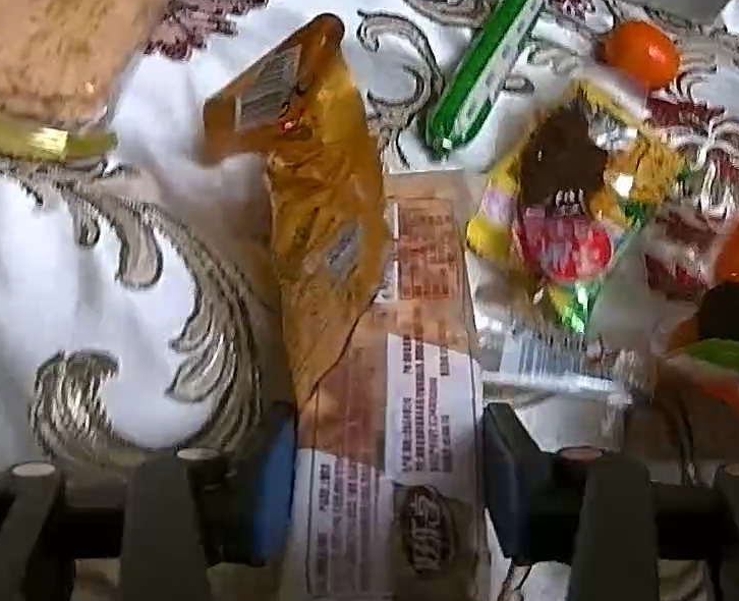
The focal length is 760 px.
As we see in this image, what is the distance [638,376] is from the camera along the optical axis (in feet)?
0.68

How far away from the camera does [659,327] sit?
22.6 cm

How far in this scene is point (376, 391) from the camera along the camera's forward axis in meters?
0.15

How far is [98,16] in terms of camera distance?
0.22 metres

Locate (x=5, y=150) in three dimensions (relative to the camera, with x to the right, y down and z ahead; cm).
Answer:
(-10.4, -4.1, 19.5)

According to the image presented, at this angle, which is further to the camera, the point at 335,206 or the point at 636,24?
the point at 636,24

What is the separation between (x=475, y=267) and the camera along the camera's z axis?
0.714 ft

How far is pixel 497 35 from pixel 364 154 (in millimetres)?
131

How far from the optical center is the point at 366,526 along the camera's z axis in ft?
0.43

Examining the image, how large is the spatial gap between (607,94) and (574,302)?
0.11 m

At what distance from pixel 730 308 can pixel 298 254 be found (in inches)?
4.15

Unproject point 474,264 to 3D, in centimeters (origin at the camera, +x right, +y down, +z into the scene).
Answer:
(3.1, -1.0, 21.8)

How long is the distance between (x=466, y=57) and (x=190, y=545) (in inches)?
8.84

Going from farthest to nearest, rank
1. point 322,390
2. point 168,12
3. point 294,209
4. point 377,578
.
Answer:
point 168,12
point 294,209
point 322,390
point 377,578

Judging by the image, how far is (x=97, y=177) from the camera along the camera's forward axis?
0.20m

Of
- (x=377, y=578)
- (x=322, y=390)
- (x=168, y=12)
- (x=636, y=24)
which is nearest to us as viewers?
(x=377, y=578)

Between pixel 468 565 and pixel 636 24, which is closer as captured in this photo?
pixel 468 565

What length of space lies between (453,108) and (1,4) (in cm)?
15.6

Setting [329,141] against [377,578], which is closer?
[377,578]

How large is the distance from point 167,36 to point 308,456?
17.2 centimetres

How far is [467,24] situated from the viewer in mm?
293

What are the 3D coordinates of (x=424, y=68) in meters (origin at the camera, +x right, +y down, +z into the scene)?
(0.021, -0.088, 0.277)

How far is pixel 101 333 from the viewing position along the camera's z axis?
0.582 ft
